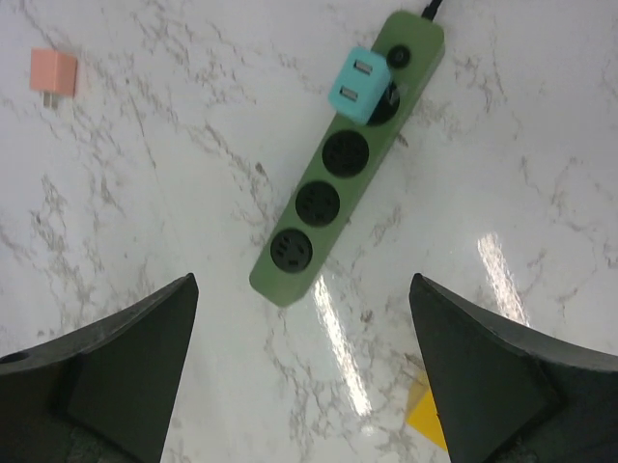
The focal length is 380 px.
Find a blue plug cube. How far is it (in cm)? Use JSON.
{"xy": [363, 79], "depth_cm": 23.7}
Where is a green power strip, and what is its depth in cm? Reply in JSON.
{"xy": [349, 156], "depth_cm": 29.1}
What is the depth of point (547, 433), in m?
0.065
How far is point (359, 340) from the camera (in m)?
0.330
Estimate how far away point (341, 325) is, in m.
0.334
